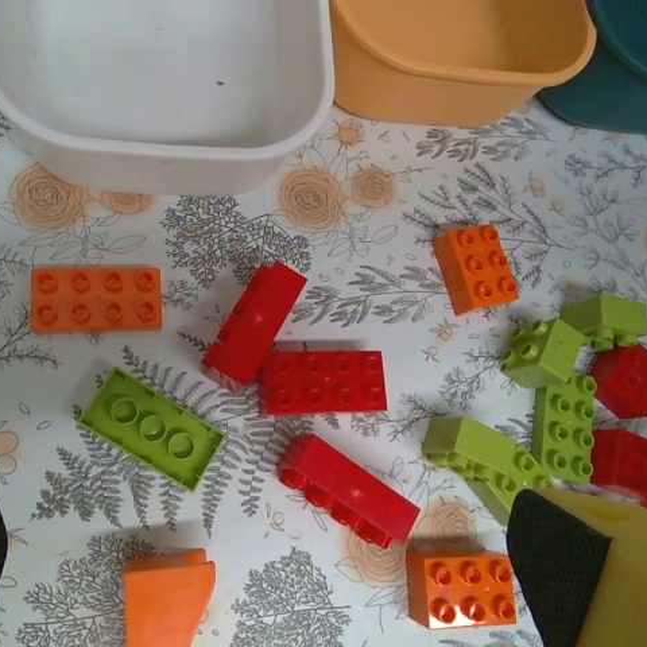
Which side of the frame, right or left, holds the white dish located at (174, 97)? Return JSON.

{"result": "left"}

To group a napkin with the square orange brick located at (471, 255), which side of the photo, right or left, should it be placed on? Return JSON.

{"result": "right"}

